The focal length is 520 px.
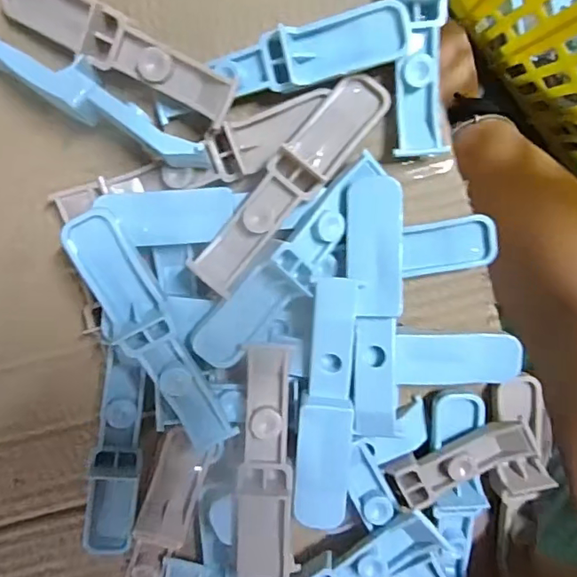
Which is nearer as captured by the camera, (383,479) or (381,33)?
(381,33)

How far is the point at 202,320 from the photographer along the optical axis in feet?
0.658

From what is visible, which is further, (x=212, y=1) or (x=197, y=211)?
(x=212, y=1)

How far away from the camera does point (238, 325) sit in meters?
0.205

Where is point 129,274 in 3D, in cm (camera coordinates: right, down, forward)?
(-5.9, -0.5, 19.3)

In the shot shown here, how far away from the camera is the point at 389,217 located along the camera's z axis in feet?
0.630

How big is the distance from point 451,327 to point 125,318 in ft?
0.436

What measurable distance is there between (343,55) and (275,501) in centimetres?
17.6

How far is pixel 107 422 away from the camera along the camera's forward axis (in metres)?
0.217

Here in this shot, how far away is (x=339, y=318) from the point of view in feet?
0.623

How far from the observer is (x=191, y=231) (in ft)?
0.651

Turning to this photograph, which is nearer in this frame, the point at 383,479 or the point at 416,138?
the point at 416,138

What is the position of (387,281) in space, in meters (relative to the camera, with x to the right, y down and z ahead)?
(0.037, -0.003, 0.192)

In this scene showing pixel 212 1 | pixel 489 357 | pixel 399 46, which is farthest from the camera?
pixel 212 1

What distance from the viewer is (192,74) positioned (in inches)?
7.51

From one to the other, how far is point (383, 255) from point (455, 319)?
52 millimetres

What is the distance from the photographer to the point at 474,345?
210 millimetres

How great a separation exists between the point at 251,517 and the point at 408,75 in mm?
184

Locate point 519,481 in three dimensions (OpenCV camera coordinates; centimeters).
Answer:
(9.8, 8.2, 22.3)

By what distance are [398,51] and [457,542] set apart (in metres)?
0.204

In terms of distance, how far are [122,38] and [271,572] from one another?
213 mm

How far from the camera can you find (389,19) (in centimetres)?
18.3

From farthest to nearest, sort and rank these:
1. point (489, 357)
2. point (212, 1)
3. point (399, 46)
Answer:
point (212, 1), point (489, 357), point (399, 46)
